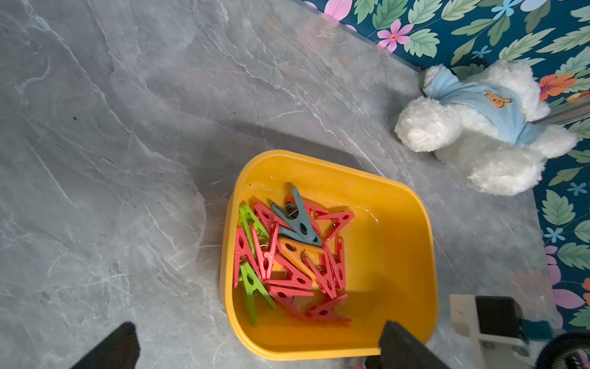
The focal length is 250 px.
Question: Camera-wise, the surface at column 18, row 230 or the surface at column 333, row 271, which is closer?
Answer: the surface at column 18, row 230

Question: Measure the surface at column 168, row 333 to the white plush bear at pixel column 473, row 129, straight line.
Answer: 47.9 cm

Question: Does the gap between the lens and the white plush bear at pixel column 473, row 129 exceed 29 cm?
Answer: yes

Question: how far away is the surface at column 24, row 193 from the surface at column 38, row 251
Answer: 4.7 cm

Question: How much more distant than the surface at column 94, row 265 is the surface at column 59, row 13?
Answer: 3.1 cm

